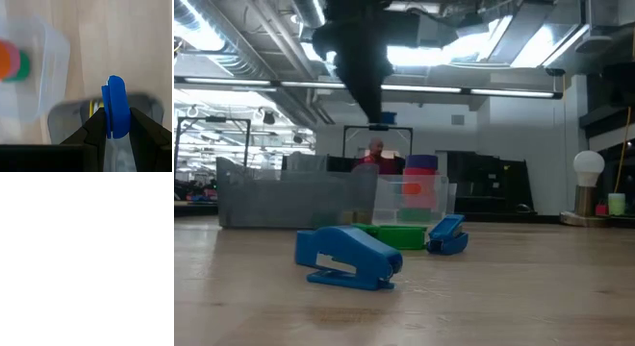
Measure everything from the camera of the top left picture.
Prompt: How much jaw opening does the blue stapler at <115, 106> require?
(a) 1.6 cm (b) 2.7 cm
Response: (a)

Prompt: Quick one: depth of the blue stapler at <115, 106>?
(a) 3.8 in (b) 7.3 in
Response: (a)

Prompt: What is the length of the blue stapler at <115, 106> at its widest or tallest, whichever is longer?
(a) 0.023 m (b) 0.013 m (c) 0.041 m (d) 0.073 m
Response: (c)

